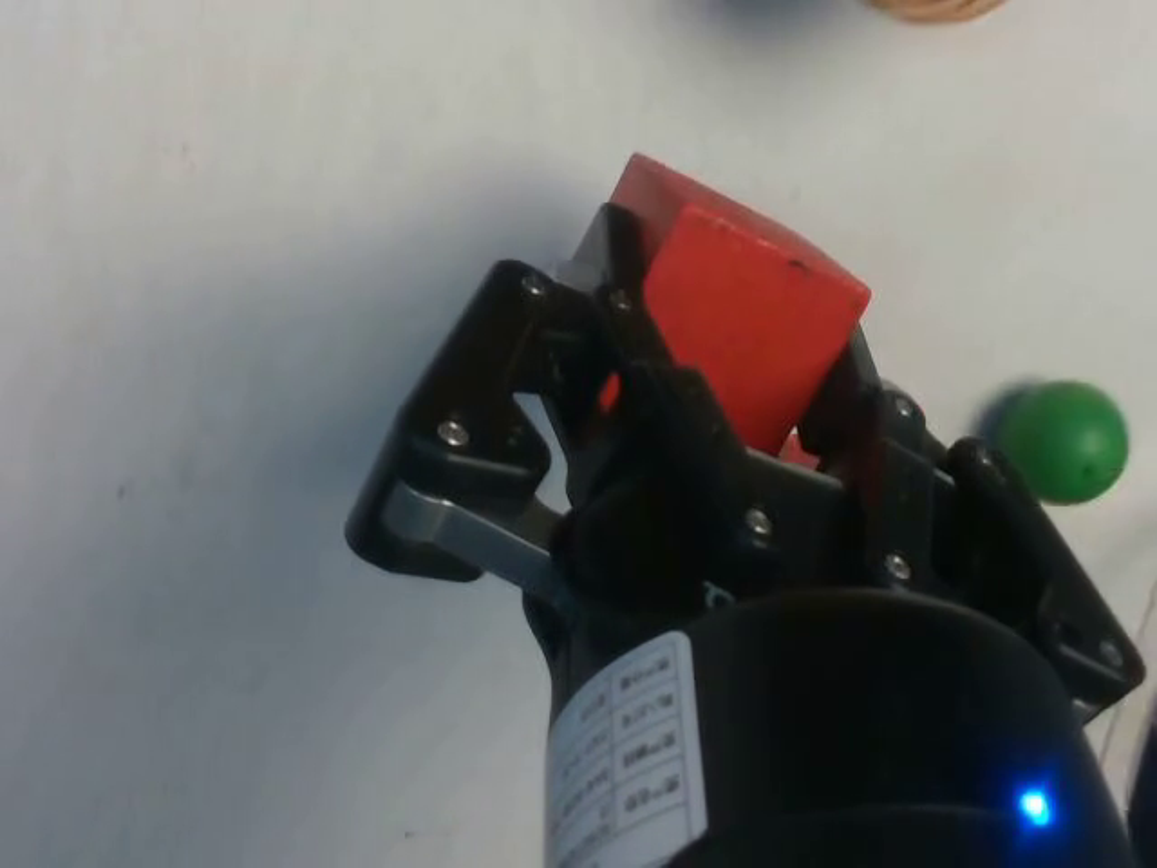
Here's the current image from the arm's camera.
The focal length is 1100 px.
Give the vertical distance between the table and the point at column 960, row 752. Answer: 232 mm
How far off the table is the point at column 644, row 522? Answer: 179 mm
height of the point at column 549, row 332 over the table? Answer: 128 mm
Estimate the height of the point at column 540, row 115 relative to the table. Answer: 0 mm
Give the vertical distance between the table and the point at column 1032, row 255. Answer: 0 mm
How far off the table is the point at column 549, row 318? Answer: 126 mm
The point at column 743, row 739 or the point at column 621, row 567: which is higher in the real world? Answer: the point at column 743, row 739
